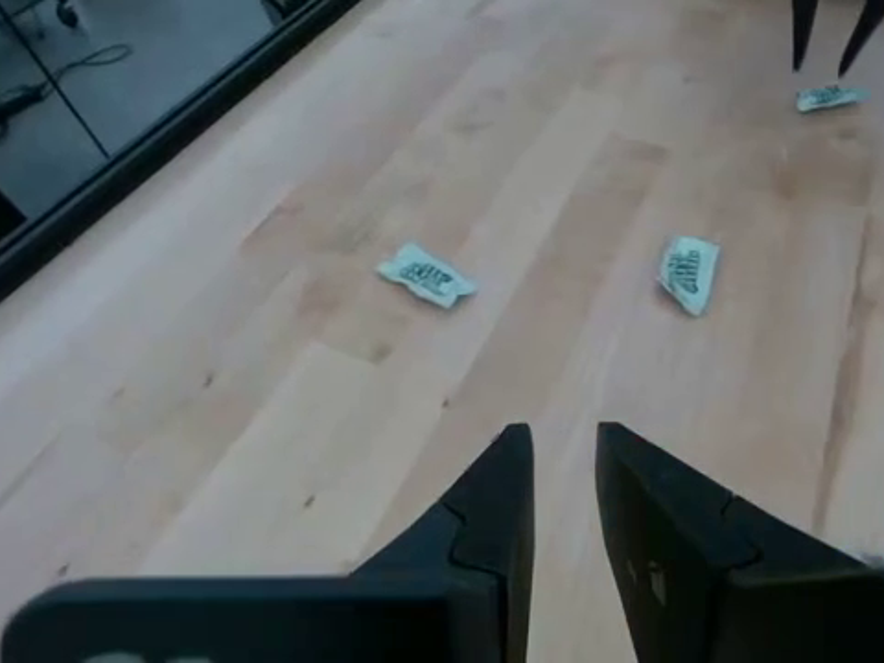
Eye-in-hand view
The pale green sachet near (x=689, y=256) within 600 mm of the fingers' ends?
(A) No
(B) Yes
(B) Yes
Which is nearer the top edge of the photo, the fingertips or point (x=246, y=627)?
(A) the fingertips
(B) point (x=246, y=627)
(A) the fingertips
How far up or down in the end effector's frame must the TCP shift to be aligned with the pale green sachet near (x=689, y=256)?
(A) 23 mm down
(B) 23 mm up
(A) 23 mm down
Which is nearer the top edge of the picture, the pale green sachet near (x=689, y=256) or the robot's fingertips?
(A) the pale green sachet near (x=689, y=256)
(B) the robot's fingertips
(A) the pale green sachet near (x=689, y=256)
